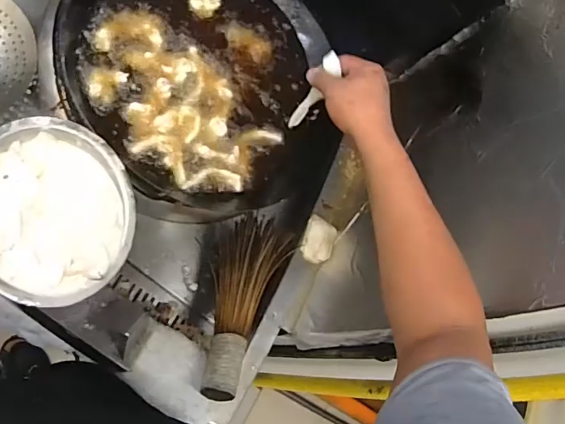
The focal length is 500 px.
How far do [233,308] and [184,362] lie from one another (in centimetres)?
10.4

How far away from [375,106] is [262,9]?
0.363 m

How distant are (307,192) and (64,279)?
1.544ft

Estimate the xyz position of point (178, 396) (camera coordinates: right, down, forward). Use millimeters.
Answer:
(-127, 250, 627)

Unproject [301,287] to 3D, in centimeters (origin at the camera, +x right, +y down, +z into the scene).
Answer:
(3.2, 11.8, 78.3)

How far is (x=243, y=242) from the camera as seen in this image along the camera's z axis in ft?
2.426

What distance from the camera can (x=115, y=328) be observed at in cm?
59.0

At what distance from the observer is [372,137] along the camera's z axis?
48.4 centimetres

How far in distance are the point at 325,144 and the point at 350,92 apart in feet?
1.005

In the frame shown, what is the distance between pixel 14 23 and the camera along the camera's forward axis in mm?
607

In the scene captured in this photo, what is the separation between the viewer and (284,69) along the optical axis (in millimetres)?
758

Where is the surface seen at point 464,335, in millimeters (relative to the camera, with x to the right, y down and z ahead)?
(161, 107, 400)

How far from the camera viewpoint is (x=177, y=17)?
67.2 cm

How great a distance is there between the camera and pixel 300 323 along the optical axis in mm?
756

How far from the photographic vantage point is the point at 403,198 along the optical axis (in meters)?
0.459

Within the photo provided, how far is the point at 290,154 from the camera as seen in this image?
0.750 meters
